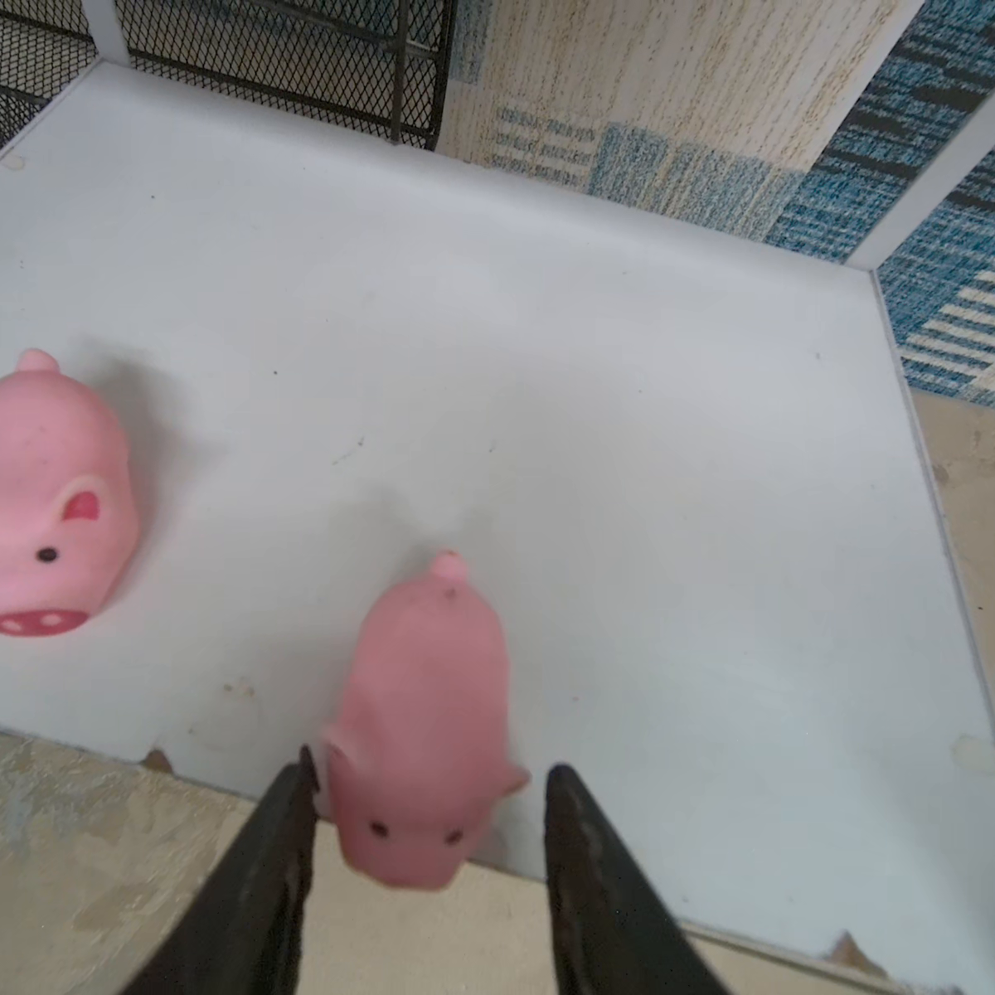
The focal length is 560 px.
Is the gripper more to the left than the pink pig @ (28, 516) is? no
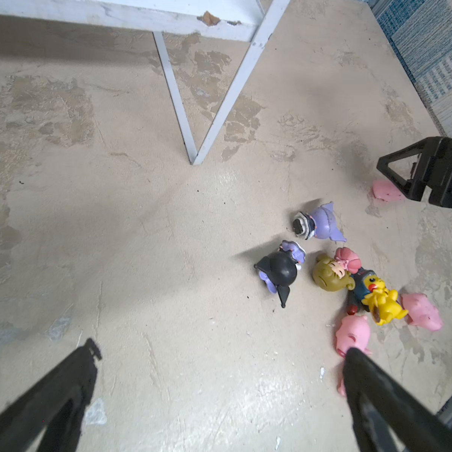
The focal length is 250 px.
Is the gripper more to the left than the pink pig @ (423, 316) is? yes
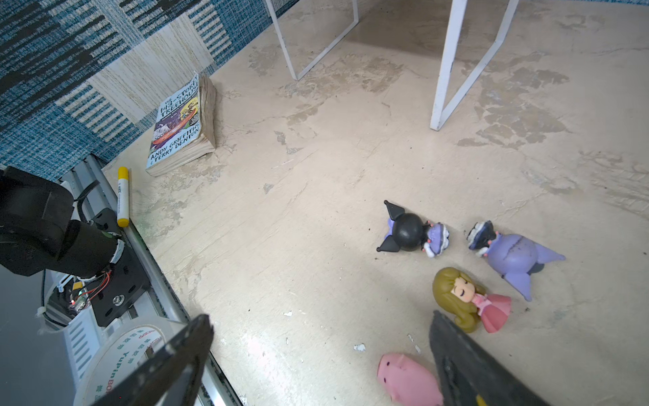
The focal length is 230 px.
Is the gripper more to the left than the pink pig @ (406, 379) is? yes
